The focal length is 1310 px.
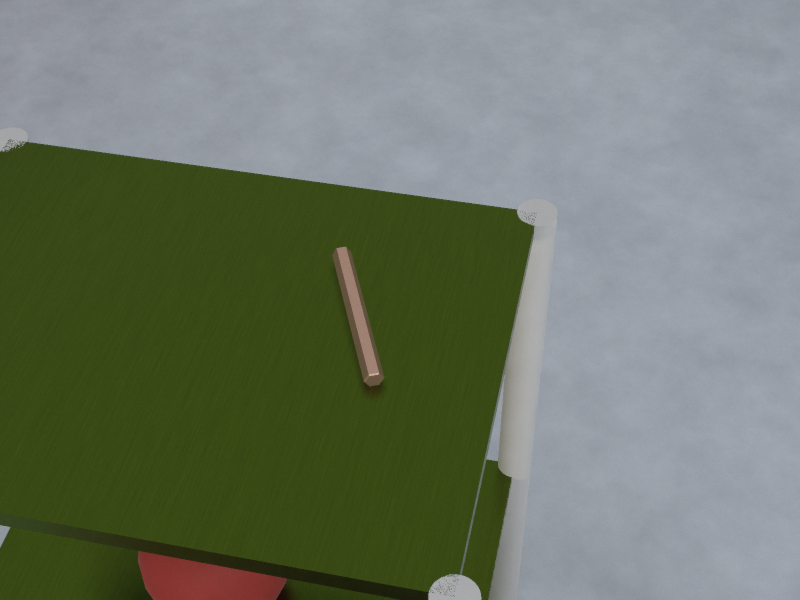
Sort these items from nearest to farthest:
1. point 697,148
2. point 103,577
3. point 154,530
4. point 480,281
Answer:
point 154,530
point 480,281
point 103,577
point 697,148

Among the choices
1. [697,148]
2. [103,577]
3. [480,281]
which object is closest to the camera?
[480,281]

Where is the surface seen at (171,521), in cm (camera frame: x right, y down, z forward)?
(-9.2, 8.9, 52.8)

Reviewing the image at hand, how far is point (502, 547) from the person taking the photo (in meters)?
0.85

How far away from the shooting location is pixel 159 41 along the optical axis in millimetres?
1498

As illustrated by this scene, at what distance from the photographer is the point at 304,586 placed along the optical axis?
74.6 cm

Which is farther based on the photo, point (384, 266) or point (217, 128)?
point (217, 128)

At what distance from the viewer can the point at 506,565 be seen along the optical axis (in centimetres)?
86.8

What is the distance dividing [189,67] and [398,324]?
93.1 cm

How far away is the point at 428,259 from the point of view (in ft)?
2.08

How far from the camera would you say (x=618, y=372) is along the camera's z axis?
114.4 cm

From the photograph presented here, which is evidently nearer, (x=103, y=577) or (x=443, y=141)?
(x=103, y=577)

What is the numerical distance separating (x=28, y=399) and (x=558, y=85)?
966mm

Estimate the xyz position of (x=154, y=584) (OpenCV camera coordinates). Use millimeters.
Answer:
(-129, 150, 689)

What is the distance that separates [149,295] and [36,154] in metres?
0.13

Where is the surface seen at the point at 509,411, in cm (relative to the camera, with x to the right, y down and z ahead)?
(6.3, 6.4, 75.7)

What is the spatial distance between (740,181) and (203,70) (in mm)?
595

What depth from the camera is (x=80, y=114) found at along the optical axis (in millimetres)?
1405

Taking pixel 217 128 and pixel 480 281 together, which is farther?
pixel 217 128

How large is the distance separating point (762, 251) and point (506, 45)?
16.08 inches

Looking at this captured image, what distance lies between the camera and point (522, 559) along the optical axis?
3.317ft

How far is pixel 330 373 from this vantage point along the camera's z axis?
58.3 cm

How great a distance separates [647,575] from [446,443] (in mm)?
499
